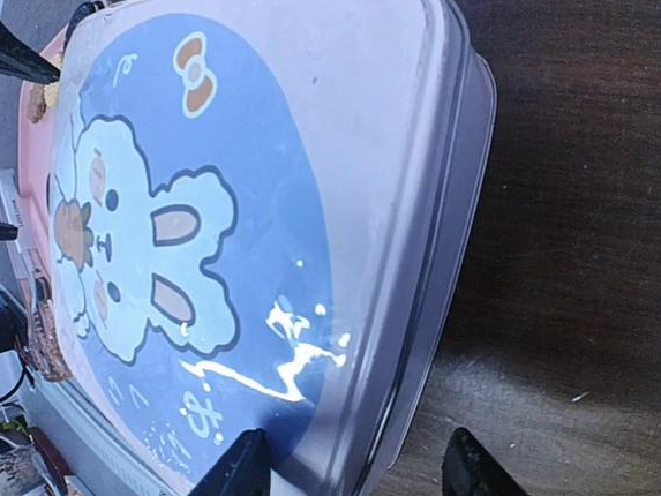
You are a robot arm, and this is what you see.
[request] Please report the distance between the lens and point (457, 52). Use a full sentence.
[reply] Point (457, 52) appears at a camera distance of 0.063 metres.
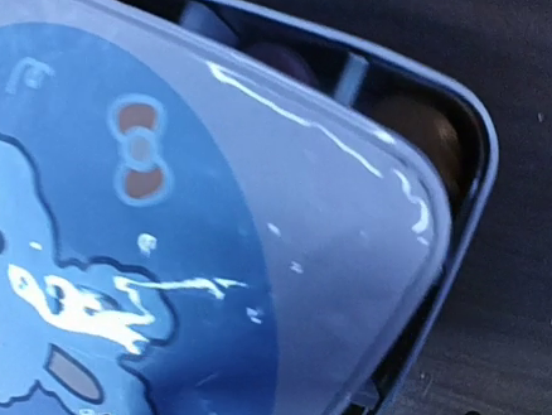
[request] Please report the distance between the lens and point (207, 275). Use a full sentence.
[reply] Point (207, 275) appears at a camera distance of 0.091 metres.
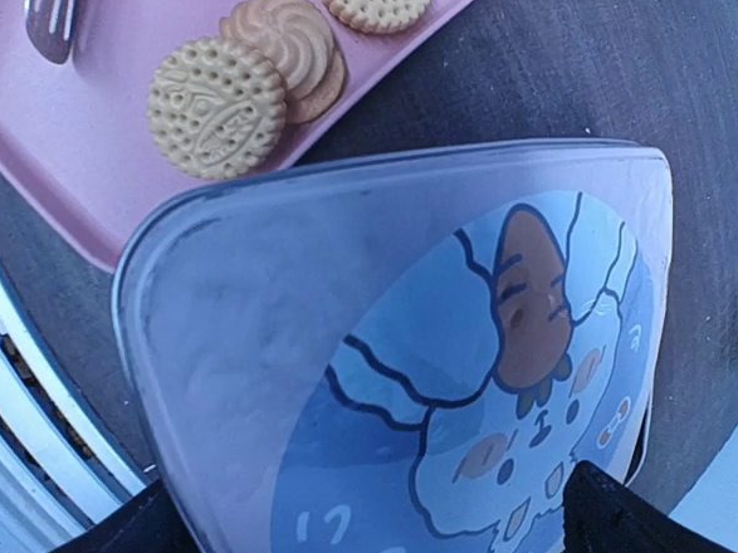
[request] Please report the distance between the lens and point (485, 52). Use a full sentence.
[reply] Point (485, 52) appears at a camera distance of 0.173 metres.
